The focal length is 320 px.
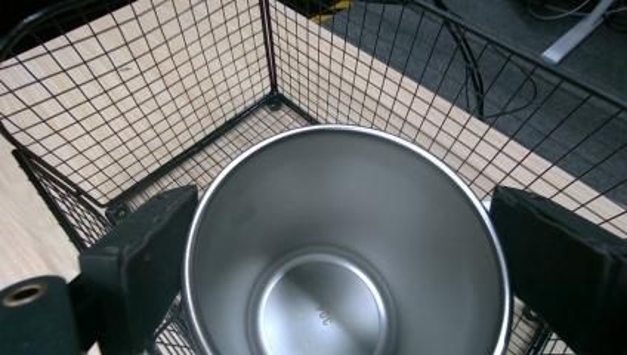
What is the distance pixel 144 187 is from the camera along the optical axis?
287mm

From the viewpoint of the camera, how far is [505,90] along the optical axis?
121.8 cm

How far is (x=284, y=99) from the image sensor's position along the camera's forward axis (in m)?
0.339

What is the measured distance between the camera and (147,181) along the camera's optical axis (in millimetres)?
289

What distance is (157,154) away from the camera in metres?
0.308

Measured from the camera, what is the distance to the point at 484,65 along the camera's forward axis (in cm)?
129.6

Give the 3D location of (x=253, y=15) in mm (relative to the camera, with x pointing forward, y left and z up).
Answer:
(428, 79, 216)

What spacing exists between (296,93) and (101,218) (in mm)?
218

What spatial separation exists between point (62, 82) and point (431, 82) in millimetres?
1159

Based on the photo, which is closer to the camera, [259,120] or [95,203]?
[95,203]

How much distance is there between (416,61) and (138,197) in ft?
4.111

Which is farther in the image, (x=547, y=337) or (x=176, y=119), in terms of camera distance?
(x=176, y=119)

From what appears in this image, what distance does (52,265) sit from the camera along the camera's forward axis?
254mm

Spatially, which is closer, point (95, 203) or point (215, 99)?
point (95, 203)

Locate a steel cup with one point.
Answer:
(343, 244)

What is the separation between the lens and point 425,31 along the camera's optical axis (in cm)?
138.9

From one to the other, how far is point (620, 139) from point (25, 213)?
1.503 metres

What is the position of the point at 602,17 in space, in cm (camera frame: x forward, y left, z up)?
(138.7, -125.4, 69.3)
